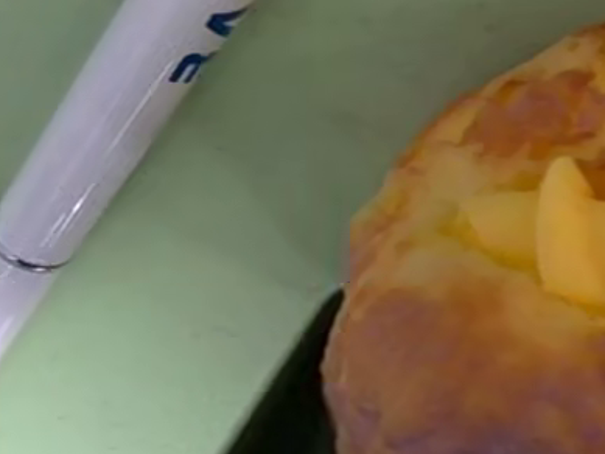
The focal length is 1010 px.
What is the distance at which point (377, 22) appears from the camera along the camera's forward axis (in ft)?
0.35

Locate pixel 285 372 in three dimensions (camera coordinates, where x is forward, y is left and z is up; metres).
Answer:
(0.106, 0.001, -0.015)

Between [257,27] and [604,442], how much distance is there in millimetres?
57

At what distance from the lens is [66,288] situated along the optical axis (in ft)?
0.45

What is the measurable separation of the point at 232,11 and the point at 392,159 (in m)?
0.02

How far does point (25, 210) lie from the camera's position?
4.71 inches

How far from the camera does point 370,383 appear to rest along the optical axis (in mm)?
84

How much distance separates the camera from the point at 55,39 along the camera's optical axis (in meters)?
0.11

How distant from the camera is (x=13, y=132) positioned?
0.12 m

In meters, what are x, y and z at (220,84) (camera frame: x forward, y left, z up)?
(0.113, 0.008, 0.015)

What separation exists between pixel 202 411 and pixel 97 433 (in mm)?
17

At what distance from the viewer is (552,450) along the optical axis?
0.237 ft

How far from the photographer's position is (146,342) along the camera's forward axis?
0.456 ft
